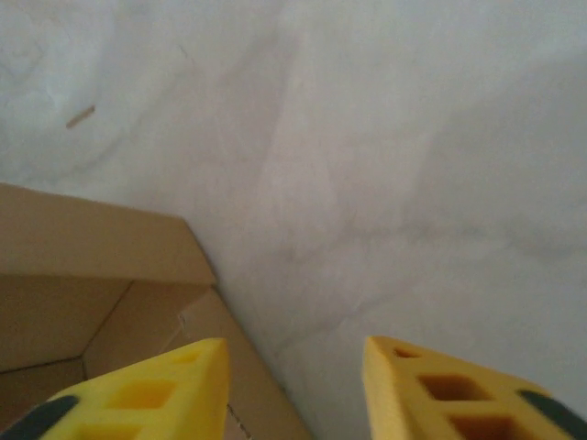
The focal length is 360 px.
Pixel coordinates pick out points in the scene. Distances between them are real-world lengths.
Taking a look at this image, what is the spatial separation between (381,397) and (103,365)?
22.8 cm

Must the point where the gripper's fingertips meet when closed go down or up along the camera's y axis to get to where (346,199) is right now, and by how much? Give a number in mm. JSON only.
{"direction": "up", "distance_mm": 45}

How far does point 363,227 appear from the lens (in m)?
0.152

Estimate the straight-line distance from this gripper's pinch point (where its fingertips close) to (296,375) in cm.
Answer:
8.1

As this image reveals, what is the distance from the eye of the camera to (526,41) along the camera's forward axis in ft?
0.409

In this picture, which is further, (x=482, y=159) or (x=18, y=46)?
(x=18, y=46)

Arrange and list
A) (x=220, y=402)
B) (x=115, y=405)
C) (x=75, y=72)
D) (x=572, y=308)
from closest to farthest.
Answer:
1. (x=115, y=405)
2. (x=220, y=402)
3. (x=572, y=308)
4. (x=75, y=72)

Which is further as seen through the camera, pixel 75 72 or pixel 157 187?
pixel 75 72

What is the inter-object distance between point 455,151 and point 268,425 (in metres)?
0.130

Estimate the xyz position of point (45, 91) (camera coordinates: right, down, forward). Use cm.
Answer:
(-21.7, -11.6, 31.7)

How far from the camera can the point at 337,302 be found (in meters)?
0.157

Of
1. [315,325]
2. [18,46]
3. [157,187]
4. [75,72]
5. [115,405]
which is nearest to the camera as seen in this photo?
[115,405]

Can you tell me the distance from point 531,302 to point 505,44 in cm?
9.1

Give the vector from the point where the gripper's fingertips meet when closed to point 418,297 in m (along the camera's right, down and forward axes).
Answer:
(0.048, -0.006, 0.046)

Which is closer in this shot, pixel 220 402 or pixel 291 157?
pixel 220 402

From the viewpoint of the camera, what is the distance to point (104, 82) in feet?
0.878

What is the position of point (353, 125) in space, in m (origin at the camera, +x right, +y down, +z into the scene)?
(0.028, -0.042, 0.158)

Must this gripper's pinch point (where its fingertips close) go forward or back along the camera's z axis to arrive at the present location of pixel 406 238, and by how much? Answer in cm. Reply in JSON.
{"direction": "forward", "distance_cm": 5.0}

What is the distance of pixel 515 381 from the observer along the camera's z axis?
0.065 m

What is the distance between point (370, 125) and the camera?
154 millimetres

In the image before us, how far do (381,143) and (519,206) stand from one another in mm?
56

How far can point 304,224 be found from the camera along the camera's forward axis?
0.168 meters

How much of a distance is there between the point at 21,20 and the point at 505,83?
435 millimetres

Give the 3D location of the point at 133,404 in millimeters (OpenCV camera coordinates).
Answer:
(-30, 36, 69)

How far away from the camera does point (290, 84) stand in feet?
0.581

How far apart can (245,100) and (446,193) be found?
0.114 metres

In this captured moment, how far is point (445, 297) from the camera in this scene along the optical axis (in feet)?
0.438
